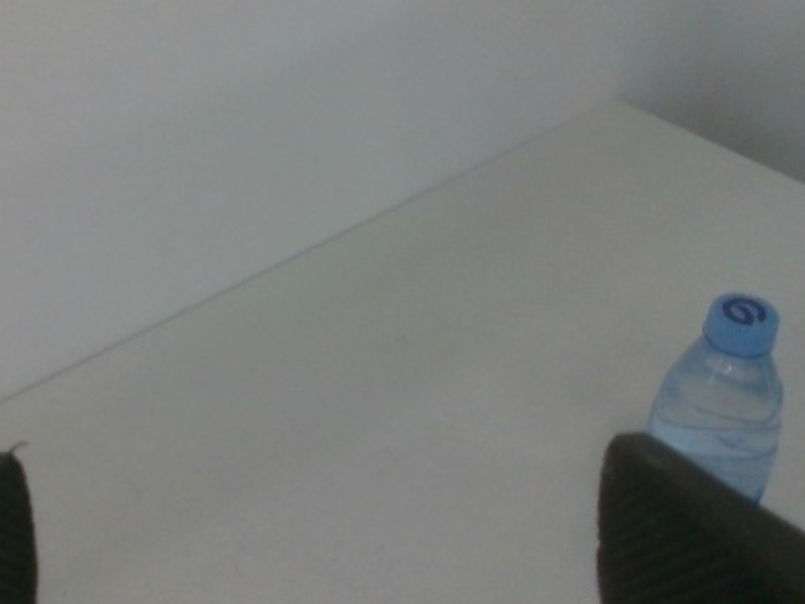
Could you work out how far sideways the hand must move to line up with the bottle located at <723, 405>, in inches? Right 8.3in
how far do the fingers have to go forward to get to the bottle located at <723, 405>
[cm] 29.9cm
